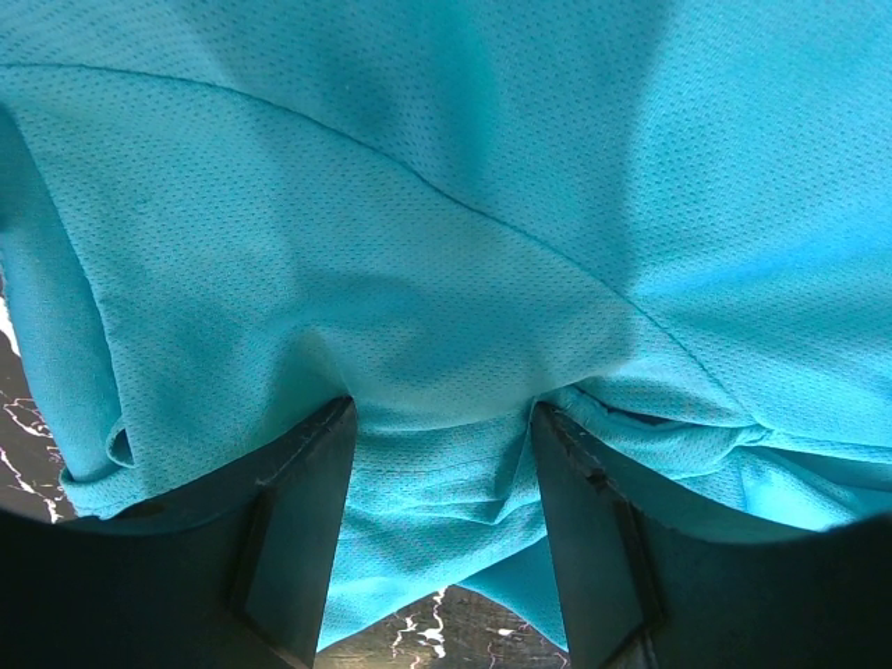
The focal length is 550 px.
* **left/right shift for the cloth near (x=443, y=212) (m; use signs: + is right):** 0.001
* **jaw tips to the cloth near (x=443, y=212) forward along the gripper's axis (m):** 0.009
